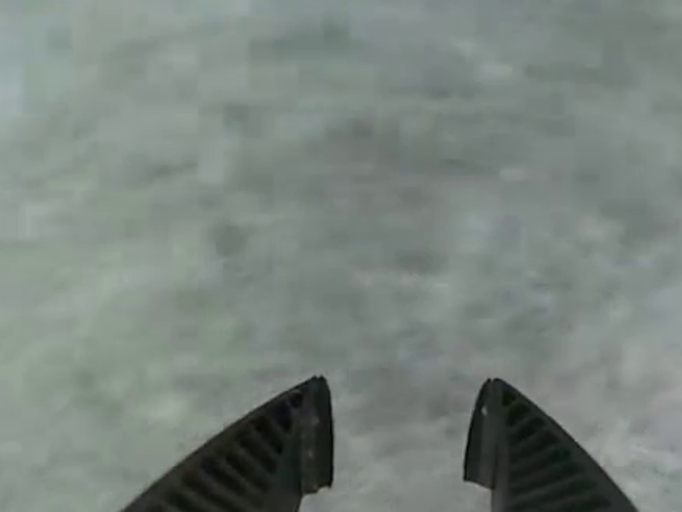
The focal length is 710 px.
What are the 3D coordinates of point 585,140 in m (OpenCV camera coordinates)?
(0.040, -0.019, 0.116)

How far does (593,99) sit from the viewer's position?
11.4cm

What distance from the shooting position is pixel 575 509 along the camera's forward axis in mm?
94

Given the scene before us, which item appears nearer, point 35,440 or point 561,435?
point 561,435

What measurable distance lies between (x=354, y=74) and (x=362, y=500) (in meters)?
0.08

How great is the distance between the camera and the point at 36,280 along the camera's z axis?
123mm

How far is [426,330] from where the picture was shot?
126 mm

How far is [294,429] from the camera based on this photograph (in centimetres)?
11.4

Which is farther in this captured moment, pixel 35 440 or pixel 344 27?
pixel 35 440

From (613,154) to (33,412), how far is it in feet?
0.36

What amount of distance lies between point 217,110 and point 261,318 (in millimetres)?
36

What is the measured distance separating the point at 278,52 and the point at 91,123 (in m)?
0.03

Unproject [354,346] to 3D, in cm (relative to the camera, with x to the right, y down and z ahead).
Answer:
(0.2, 1.6, 12.7)

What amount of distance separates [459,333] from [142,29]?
0.07m

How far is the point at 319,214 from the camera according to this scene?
120 mm

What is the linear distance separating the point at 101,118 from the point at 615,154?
83 mm

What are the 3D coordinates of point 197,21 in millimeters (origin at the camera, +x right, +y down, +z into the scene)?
(-22, -35, 111)

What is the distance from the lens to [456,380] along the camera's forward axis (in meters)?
0.13

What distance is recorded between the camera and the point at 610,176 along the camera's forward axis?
0.12 metres

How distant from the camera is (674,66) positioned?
11.3cm
